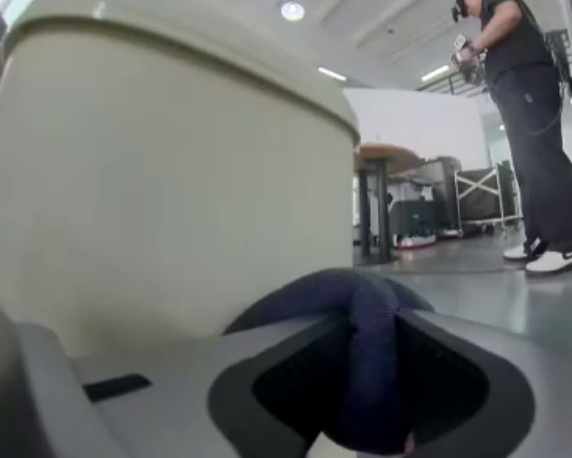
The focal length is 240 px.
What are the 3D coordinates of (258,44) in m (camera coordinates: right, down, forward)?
(-0.024, -0.107, 0.120)

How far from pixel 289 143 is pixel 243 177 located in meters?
0.038

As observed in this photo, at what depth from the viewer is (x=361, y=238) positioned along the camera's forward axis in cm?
195.8

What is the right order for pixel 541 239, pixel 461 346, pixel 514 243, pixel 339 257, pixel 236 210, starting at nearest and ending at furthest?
pixel 461 346
pixel 236 210
pixel 339 257
pixel 541 239
pixel 514 243

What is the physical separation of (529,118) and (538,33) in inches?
18.39

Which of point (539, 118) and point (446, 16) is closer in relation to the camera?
point (539, 118)

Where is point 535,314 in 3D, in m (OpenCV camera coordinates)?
(0.602, 0.260, 0.374)

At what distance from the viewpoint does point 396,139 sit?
3.668 meters

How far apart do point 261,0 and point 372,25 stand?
3.162 meters

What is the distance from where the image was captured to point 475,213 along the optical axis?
191.8 centimetres

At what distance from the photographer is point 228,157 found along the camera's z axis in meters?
0.122

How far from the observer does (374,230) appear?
2339 mm

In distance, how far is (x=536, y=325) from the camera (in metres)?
0.331

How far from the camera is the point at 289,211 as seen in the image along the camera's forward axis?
0.146 meters

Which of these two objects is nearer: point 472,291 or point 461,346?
point 461,346

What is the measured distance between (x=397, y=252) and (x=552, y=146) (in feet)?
4.658

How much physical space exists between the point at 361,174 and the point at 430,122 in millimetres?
2318

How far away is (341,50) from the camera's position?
19.492 feet

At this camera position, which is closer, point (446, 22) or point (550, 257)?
point (550, 257)

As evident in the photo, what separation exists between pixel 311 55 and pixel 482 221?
6.461 meters

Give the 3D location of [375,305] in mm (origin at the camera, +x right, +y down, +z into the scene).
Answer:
(37, 34, 95)

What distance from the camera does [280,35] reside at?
17.443 ft

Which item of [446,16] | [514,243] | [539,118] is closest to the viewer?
[539,118]
